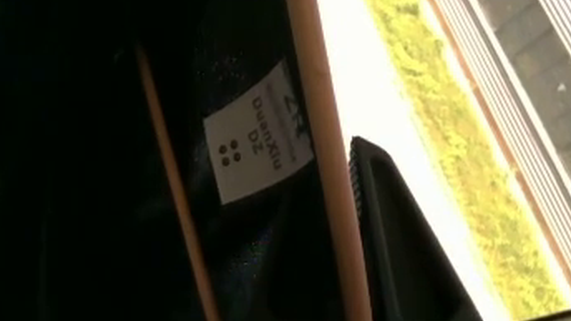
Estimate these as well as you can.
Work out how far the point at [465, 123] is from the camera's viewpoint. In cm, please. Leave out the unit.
221.8

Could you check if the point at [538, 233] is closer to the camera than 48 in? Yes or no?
No

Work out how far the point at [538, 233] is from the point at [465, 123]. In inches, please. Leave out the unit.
20.4

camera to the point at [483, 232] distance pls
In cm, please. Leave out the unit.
216.7

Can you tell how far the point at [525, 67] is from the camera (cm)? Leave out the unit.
208.7

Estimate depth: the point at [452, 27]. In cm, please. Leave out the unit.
229.5

